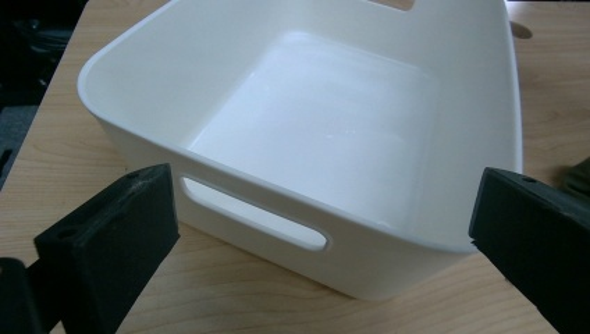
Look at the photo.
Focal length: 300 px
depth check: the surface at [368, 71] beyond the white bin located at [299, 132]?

Yes.

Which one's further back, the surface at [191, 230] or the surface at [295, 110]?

surface at [295, 110]

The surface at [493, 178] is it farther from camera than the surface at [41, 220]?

No.

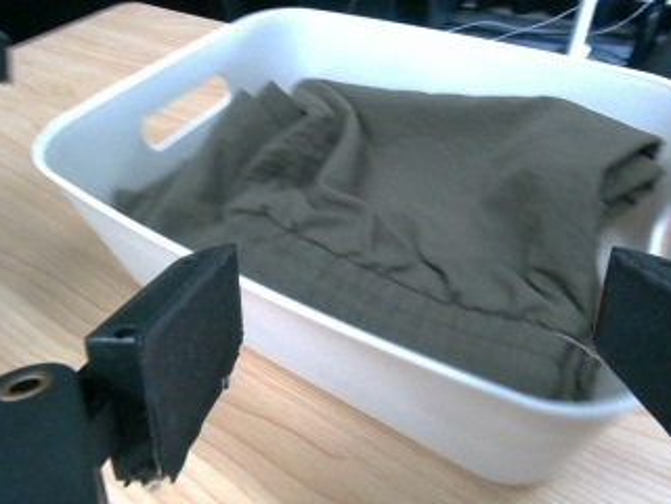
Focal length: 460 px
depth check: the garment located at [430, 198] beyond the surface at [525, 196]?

Yes.

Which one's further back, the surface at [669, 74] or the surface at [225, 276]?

surface at [669, 74]

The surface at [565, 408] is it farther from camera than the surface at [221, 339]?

Yes.

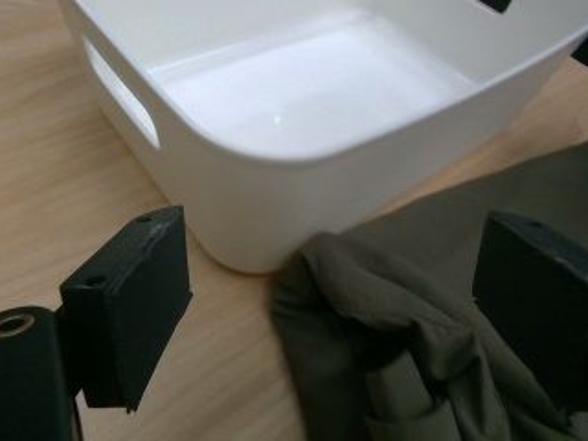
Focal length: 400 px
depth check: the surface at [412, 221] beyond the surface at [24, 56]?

No.

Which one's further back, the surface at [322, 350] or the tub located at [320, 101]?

tub located at [320, 101]

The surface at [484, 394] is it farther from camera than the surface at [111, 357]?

Yes.

